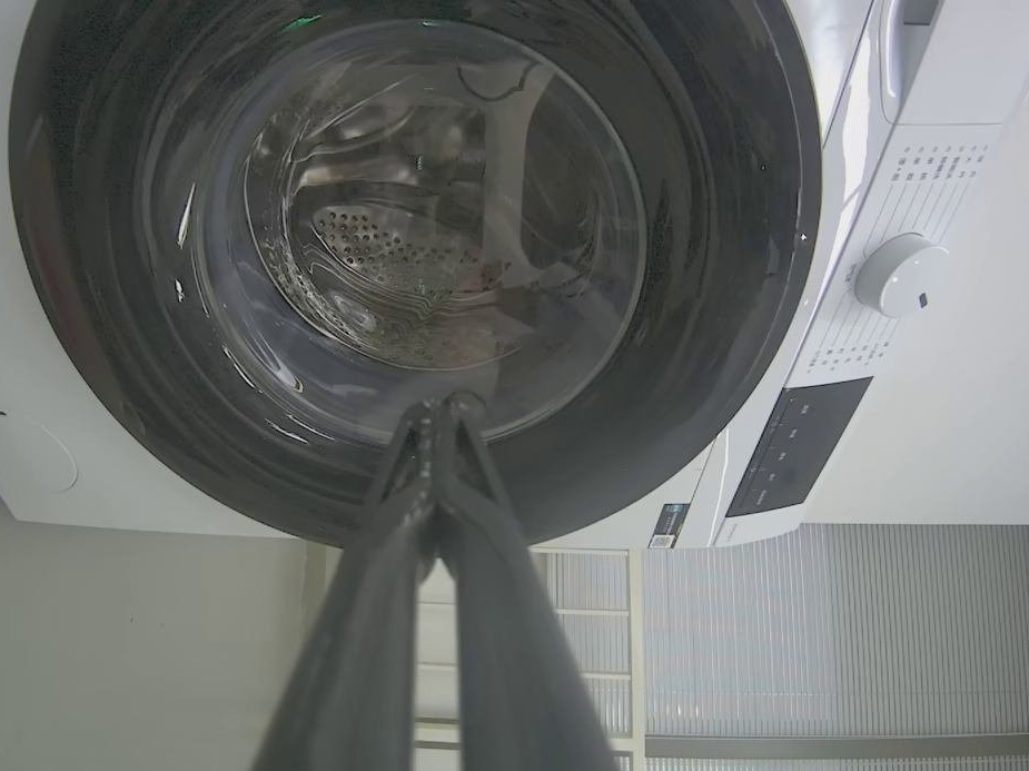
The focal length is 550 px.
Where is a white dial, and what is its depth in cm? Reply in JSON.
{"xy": [902, 276], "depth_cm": 36.5}
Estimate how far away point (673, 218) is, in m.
0.337
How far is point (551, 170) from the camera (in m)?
0.362
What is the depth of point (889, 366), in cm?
44.3
